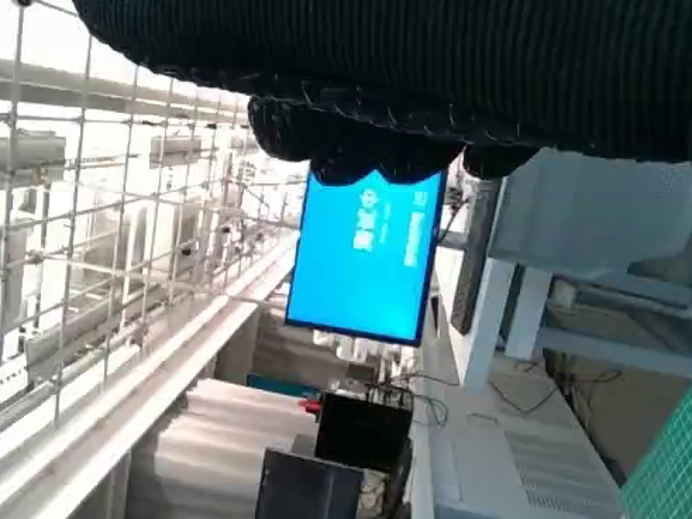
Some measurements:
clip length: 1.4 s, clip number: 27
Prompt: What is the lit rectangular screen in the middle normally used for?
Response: Displaying information or images

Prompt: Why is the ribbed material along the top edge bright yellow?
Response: It isn't yellow; it's black.

Prompt: Point x=591, y=3 is how far from the camera? In cm, please. Roughly is fine.
Response: It's 5 centimetres away.

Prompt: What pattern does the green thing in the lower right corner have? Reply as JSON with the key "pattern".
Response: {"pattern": "grid"}

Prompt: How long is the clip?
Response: 1.4 s

